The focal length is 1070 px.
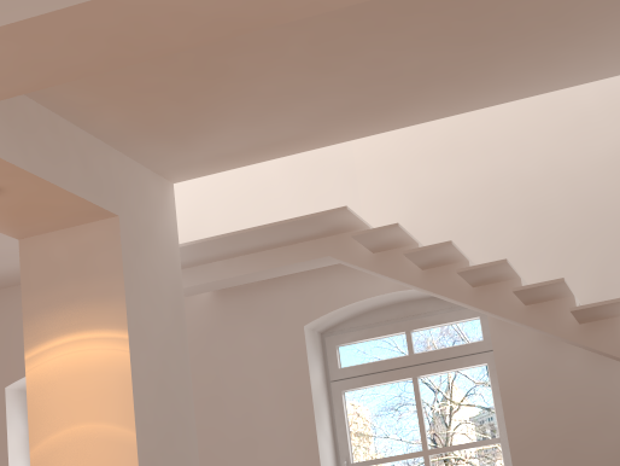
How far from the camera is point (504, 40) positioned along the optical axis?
5.36 m

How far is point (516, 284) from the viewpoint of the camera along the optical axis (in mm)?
6398

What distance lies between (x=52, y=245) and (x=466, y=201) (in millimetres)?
2797

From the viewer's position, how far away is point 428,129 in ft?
24.8

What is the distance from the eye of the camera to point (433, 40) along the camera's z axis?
528 cm

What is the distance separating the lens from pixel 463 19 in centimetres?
511

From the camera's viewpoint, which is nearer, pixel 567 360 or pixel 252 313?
pixel 567 360

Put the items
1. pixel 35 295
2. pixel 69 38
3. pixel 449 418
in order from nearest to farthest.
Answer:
pixel 69 38
pixel 35 295
pixel 449 418

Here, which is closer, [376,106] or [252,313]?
[376,106]

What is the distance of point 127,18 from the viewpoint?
3998mm

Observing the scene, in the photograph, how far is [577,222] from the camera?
7.03 m

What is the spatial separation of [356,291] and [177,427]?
1.87 m

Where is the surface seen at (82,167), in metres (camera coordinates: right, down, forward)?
(-1.18, -0.34, 5.77)

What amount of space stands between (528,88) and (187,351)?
99.2 inches

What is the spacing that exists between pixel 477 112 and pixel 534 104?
41 cm

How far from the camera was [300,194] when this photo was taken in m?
7.81

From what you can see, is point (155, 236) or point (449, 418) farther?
point (449, 418)

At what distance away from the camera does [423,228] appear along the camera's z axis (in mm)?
7411

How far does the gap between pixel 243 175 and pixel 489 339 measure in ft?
7.17

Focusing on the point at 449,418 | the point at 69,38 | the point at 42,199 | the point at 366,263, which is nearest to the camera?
the point at 69,38

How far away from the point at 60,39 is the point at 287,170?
388 cm

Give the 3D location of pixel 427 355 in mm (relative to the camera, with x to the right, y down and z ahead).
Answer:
(832, 868, 7521)

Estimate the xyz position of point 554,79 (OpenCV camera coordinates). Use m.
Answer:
(1.36, -0.86, 5.87)
